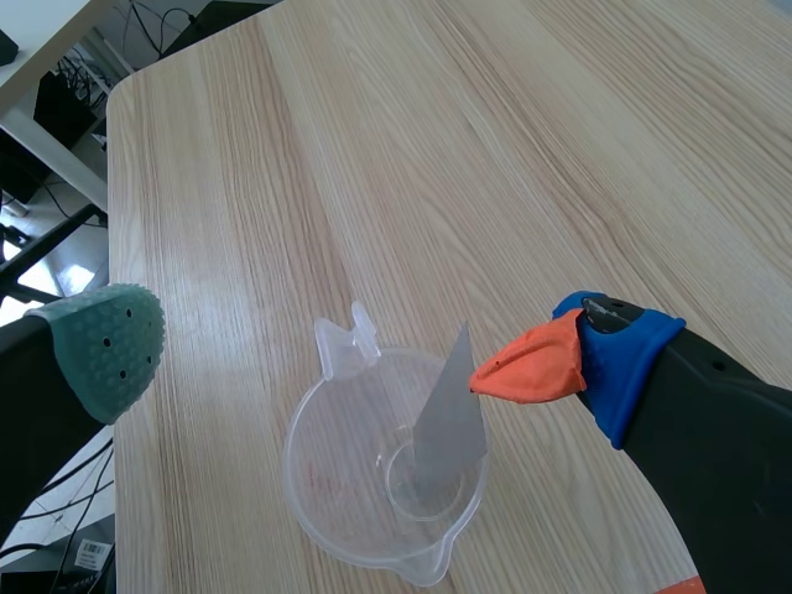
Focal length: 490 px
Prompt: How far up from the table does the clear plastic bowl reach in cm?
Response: The clear plastic bowl rises 8.8 centimeters from the table.

